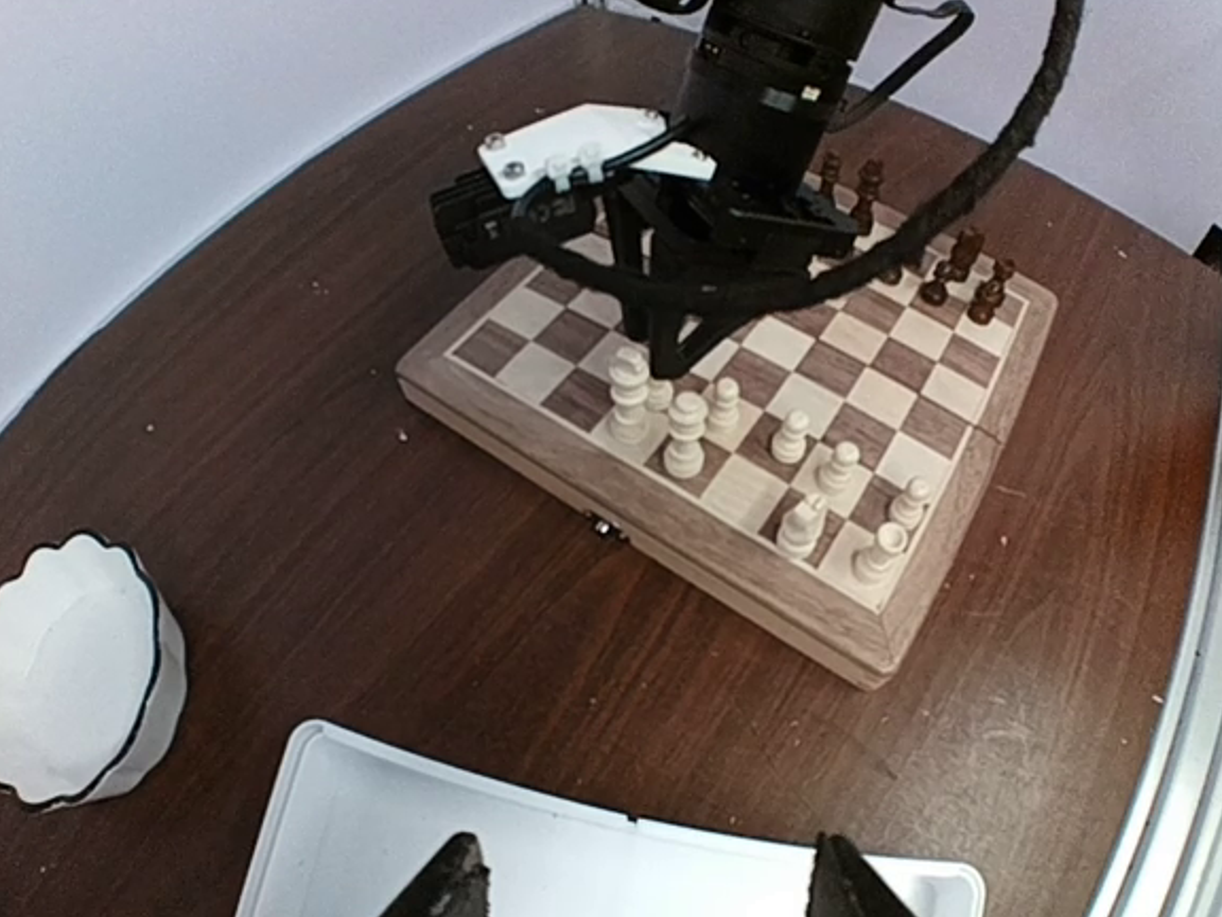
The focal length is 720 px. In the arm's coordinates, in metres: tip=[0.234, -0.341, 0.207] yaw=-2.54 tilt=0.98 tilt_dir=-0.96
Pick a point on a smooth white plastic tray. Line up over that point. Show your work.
Smooth white plastic tray: at (607, 898)
Where the gripper would land: (652, 889)
Error right in the image ≈ -0.017 m
Error up in the image ≈ -0.004 m
Image right, in the arm's axes = (cos(yaw), sin(yaw)) = (cos(-2.54), sin(-2.54)) = (-0.824, -0.566)
Image up, in the arm's axes = (-sin(yaw), cos(yaw)) = (0.566, -0.824)
Move = error right · image right + error up · image up = -0.017 · (-0.824, -0.566) + (-0.004) · (0.566, -0.824) = (0.012, 0.013) m
New position = tip + move = (0.234, -0.341) + (0.012, 0.013) = (0.246, -0.328) m
Distance to move = √(0.012² + 0.013²) = 0.018 m
Already lined up (within 0.02 m)? 0.018 < 0.02, so yes
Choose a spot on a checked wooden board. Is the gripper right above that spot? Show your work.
Checked wooden board: at (894, 374)
Where the gripper would land: (652, 889)
Error right in the image ≈ 0.125 m
Error up in the image ≈ 0.239 m
Image right, in the arm's axes = (cos(yaw), sin(yaw)) = (cos(-2.54), sin(-2.54)) = (-0.824, -0.566)
Image up, in the arm's axes = (-sin(yaw), cos(yaw)) = (0.566, -0.824)
Move = error right · image right + error up · image up = 0.125 · (-0.824, -0.566) + 0.239 · (0.566, -0.824) = (0.032, -0.268) m
New position = tip + move = (0.234, -0.341) + (0.032, -0.268) = (0.266, -0.609) m
Distance to move = √(0.032² + (-0.268)²) = 0.270 m
Lined up (within 0.02 m)? 0.270 ≥ 0.02, so no
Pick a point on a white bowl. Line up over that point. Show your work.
White bowl: at (79, 654)
Where the gripper would land: (652, 889)
Error right in the image ≈ -0.301 m
Error up in the image ≈ 0.077 m
Image right, in the arm's axes = (cos(yaw), sin(yaw)) = (cos(-2.54), sin(-2.54)) = (-0.824, -0.566)
Image up, in the arm's axes = (-sin(yaw), cos(yaw)) = (0.566, -0.824)
Move = error right · image right + error up · image up = -0.301 · (-0.824, -0.566) + 0.077 · (0.566, -0.824) = (0.292, 0.107) m
New position = tip + move = (0.234, -0.341) + (0.292, 0.107) = (0.526, -0.234) m
Distance to move = √(0.292² + 0.107²) = 0.311 m
Already lined up (within 0.02 m)? 0.311 ≥ 0.02, so no
